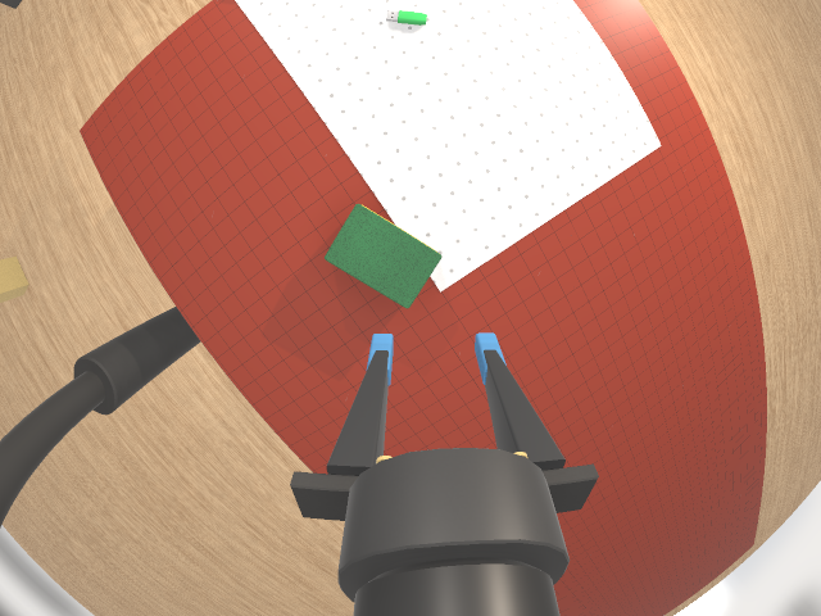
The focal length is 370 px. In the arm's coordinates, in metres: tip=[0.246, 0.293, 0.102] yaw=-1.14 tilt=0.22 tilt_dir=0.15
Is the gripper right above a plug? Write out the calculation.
Plug: at (407, 17)
Where the gripper would land: (412, 278)
Offset right in the image ≈ -0.002 m
Offset up in the image ≈ 0.276 m
Image right, in the arm's axes = (cos(yaw), sin(yaw)) = (cos(-1.14), sin(-1.14)) = (0.418, -0.909)
Image up, in the arm's axes = (-sin(yaw), cos(yaw)) = (0.909, 0.418)
Move = offset right * image right + offset up * image up = -0.002 * (0.418, -0.909) + 0.276 * (0.909, 0.418) = (0.250, 0.117) m
Target = tip + move = (0.246, 0.293) + (0.250, 0.117) = (0.496, 0.410) m
Distance to move = sqrt(0.250^2 + 0.117^2) = 0.276 m
Lined up (within 0.02 m)? 0.276 >= 0.02, so no
